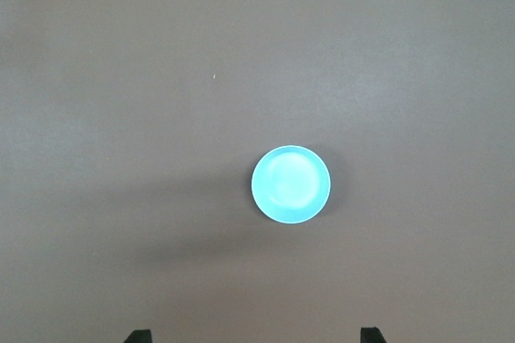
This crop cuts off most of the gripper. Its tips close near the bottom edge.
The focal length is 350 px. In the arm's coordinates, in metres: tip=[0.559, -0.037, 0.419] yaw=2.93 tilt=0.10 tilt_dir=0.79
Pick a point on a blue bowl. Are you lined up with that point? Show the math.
Blue bowl: pixel (291, 179)
Where the gripper would land: (285, 190)
Error right in the picture: about 0.010 m
Error up in the picture: about 0.019 m
Picture right, in the arm's axes = (cos(yaw), sin(yaw)) = (cos(2.93), sin(2.93)) = (-0.978, 0.210)
Picture up, in the arm's axes = (-sin(yaw), cos(yaw)) = (-0.210, -0.978)
Move = error right * picture right + error up * picture up = 0.010 * (-0.978, 0.210) + 0.019 * (-0.210, -0.978) = (-0.014, -0.016) m
Goal = tip + move = (0.559, -0.037) + (-0.014, -0.016) = (0.545, -0.053) m
Length of the move = sqrt((-0.014)^2 + (-0.016)^2) = 0.021 m
Lined up (within 0.02 m)? 0.021 >= 0.02, so no
